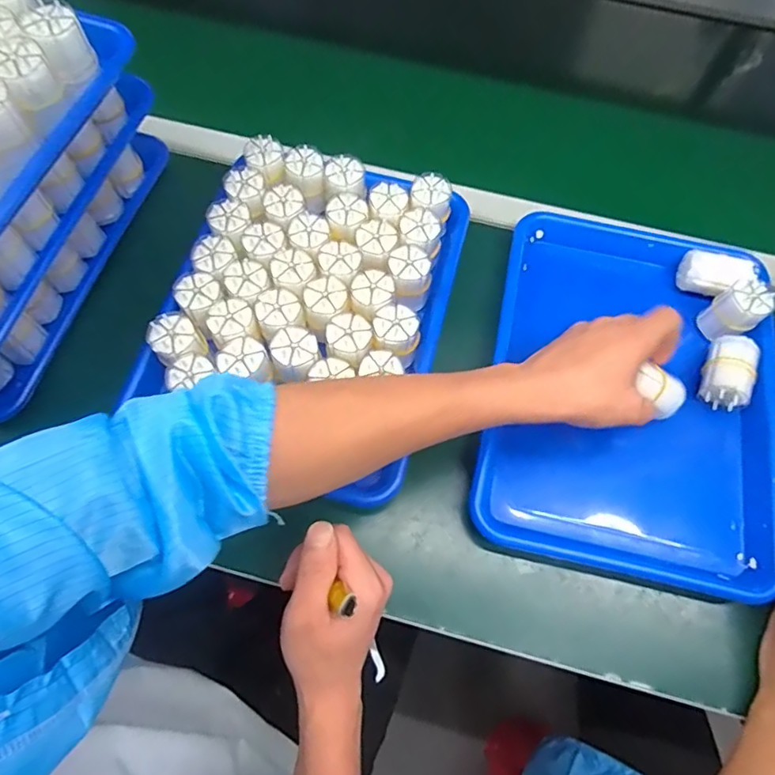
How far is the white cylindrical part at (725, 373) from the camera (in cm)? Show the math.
Edges: (727, 335), (728, 411)
Physical size ~ 6.8 cm
Apparent size = sqrt((728 - 727)**2 + (411 - 335)**2) = 76 px
Focal length ~ 540 px
Depth = focal length * physical size / apparent size = 540 * 6.8 / 76 = 48.3 cm
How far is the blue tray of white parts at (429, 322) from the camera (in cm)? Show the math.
Edges: (413, 183), (330, 499)
Physical size ~ 29.4 cm
Apparent size = sqrt((413 - 330)**2 + (499 - 183)**2) = 327 px
Depth = focal length * physical size / apparent size = 540 * 29.4 / 327 = 48.6 cm
